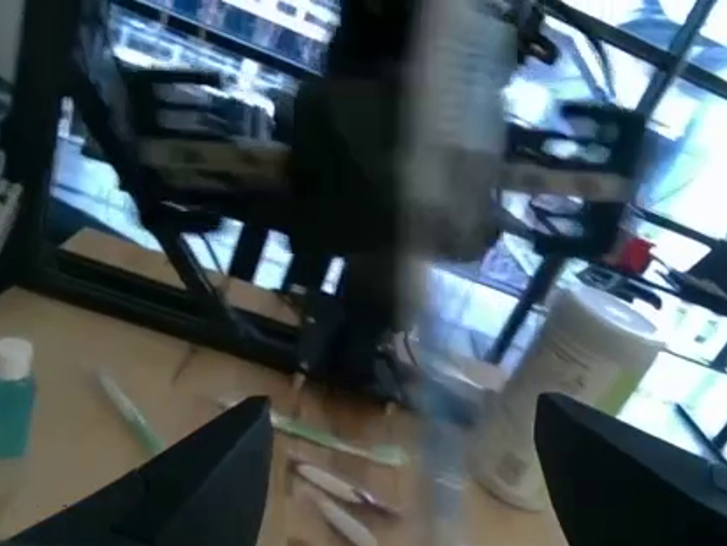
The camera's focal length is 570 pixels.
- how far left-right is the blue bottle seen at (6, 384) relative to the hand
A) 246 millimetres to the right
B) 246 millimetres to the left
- B
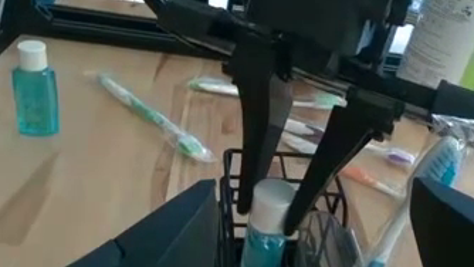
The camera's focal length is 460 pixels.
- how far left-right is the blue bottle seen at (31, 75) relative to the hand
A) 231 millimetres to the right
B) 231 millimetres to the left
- B
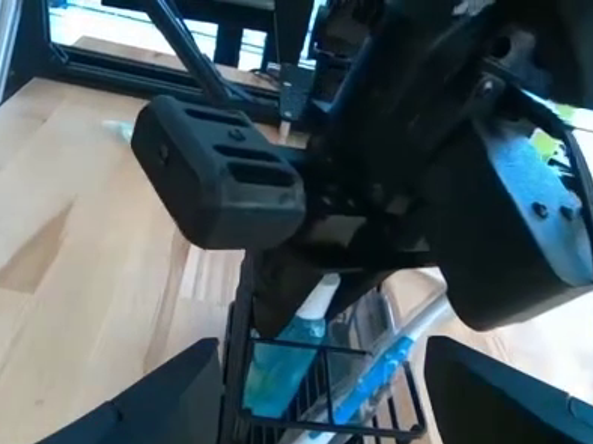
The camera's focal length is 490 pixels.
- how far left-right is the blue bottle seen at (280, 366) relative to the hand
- 13 millimetres to the left
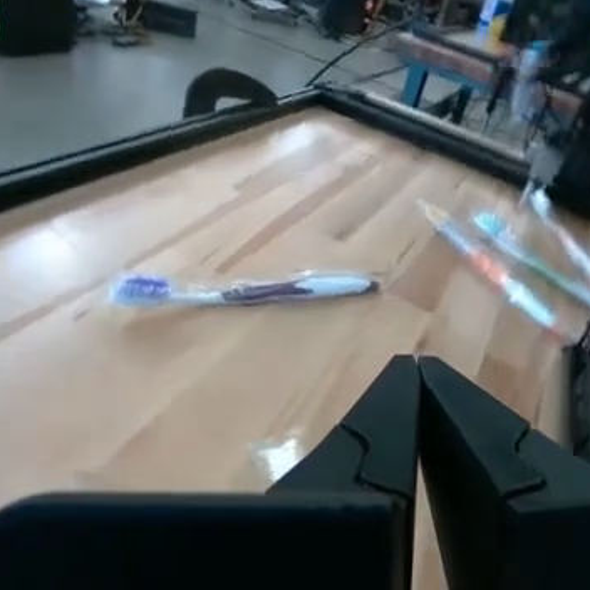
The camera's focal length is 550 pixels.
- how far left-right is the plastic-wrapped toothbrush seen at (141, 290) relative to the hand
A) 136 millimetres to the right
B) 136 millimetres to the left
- B
